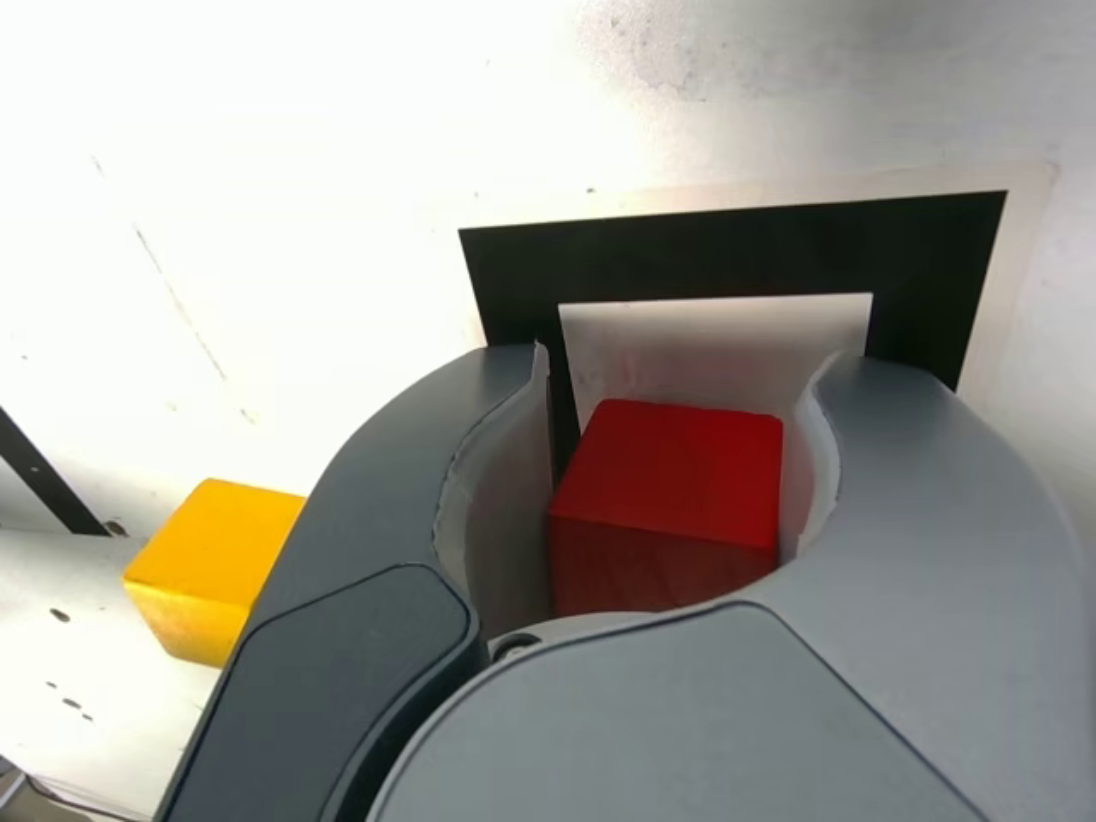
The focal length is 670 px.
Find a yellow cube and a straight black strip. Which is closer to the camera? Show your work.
Yellow cube: at (196, 581), depth ≈ 18.2 cm
Straight black strip: at (74, 521), depth ≈ 24.8 cm
Comparison: 18.2 < 24.8
Answer: yellow cube
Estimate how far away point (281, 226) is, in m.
0.14
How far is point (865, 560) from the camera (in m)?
0.07
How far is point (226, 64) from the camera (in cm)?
12.5
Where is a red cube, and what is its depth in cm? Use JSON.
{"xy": [663, 512], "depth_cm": 11.9}
